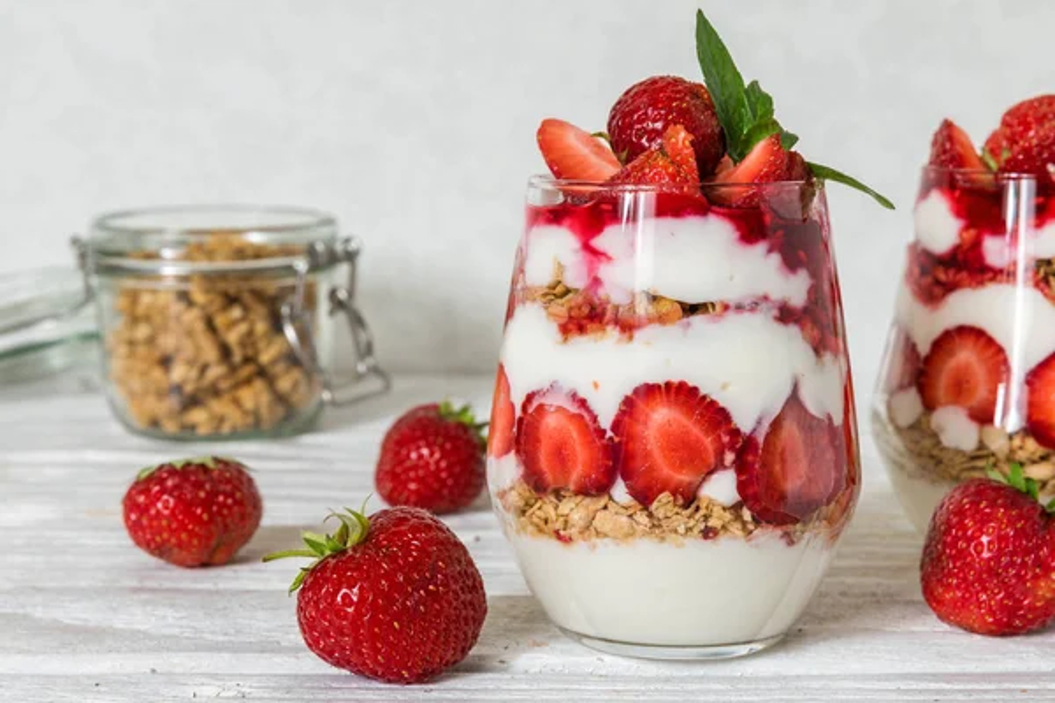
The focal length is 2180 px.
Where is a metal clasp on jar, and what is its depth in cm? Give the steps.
Pixel: (352, 315)
Edges: (313, 243), (350, 403)
Size in the image = √((350 - 313)² + (403 - 243)²) = 164 px
Real size ≈ 5.6 cm
Distance = focal length × real size / size in the image = 2180 × 5.6 / 164 = 74.4 cm
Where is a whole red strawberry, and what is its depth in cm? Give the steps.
Pixel: (389, 596)
Edges: (264, 559), (484, 617)
Size in the image = √((484 - 264)² + (617 - 559)²) = 228 px
Real size ≈ 4.8 cm
Distance = focal length × real size / size in the image = 2180 × 4.8 / 228 = 45.9 cm
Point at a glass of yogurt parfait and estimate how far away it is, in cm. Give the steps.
Pixel: (677, 376)
Edges: (667, 656), (698, 13)
Size in the image = √((698 - 667)² + (656 - 13)²) = 644 px
Real size ≈ 13.6 cm
Distance = focal length × real size / size in the image = 2180 × 13.6 / 644 = 46.0 cm
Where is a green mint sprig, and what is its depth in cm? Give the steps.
Pixel: (751, 108)
Edges: (697, 53), (892, 208)
Size in the image = √((892 - 697)² + (208 - 53)²) = 249 px
Real size ≈ 5.4 cm
Distance = focal length × real size / size in the image = 2180 × 5.4 / 249 = 47.3 cm
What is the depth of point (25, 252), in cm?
84.4
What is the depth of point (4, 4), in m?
0.816
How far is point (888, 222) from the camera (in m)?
0.817
